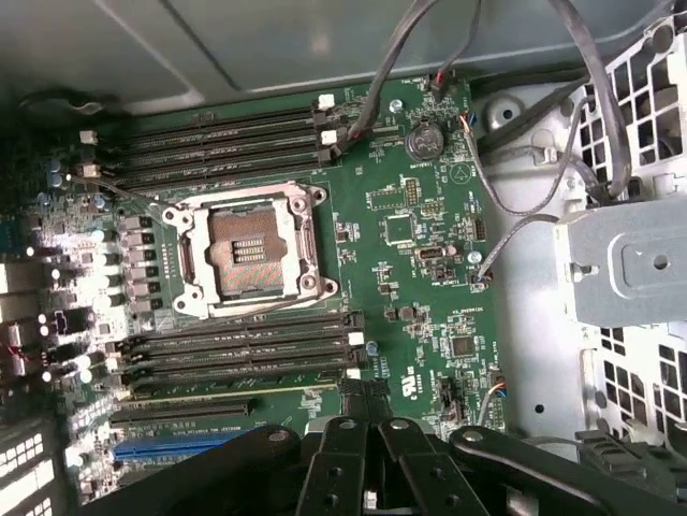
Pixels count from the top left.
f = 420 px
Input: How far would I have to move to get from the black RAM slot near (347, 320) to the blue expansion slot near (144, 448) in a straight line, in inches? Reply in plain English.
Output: I get 6.0 in.
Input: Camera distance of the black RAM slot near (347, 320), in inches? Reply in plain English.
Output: Its depth is about 9.6 in.
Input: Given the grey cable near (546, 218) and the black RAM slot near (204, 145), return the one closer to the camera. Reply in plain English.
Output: The grey cable is nearer.
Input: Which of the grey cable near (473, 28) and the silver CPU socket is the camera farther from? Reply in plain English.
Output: That would be the silver CPU socket.
